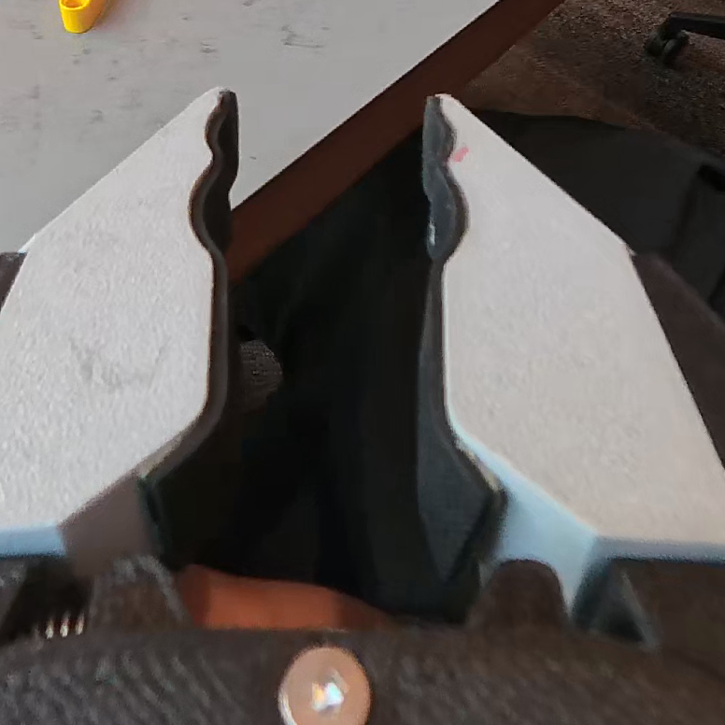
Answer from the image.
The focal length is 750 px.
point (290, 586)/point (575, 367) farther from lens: point (290, 586)
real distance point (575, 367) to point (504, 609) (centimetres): 2.7
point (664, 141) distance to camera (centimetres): 30.9
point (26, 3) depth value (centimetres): 18.5
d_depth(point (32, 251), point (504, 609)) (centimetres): 2.6
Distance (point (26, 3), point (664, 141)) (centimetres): 25.3
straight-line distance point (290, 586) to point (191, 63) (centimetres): 12.6
